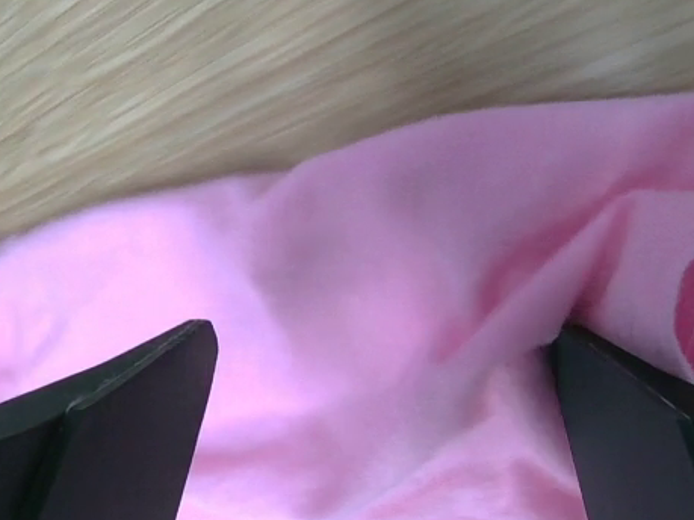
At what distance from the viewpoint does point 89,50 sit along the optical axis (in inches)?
7.63

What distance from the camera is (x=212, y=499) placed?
8.35 inches

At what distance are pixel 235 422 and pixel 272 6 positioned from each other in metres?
0.133

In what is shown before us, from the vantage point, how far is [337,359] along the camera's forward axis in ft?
0.586

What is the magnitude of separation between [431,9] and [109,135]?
11.8 centimetres

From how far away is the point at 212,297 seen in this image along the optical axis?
19.3cm

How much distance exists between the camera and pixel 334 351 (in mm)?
178

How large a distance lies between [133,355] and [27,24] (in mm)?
143

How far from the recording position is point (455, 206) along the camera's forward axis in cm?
14.8

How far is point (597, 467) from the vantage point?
0.116m

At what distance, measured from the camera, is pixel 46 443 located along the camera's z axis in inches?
3.23

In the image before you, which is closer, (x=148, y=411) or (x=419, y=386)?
(x=148, y=411)

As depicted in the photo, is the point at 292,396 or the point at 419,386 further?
the point at 292,396

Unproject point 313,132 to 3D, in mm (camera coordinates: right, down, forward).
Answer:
(-9, -35, 162)

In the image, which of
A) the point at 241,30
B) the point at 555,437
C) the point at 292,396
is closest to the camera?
the point at 555,437

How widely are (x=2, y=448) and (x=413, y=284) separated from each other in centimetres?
10.6

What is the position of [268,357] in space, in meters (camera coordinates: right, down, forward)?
(-0.025, 0.031, 0.189)

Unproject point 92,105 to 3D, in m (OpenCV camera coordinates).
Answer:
(-0.083, -0.051, 0.201)

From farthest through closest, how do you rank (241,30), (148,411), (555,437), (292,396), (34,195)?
1. (34,195)
2. (292,396)
3. (241,30)
4. (555,437)
5. (148,411)

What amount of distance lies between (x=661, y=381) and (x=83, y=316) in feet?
0.658

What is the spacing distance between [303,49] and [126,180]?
8.3cm

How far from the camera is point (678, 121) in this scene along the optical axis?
11.8 centimetres

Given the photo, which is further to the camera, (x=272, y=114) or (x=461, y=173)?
(x=272, y=114)
